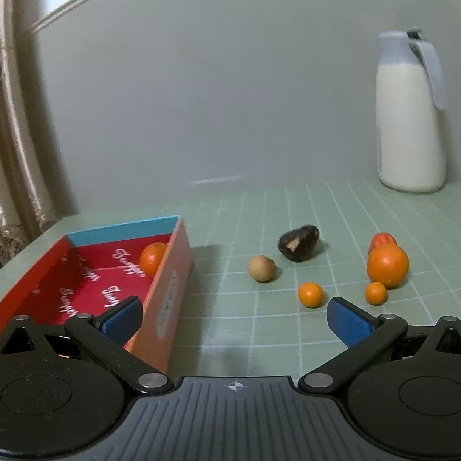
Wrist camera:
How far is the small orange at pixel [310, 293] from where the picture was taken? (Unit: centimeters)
22.5 centimeters

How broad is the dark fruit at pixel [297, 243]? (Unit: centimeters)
4.4 centimeters

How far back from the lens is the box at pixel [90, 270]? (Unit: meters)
0.343 meters

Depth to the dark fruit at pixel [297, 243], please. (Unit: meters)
0.284 meters

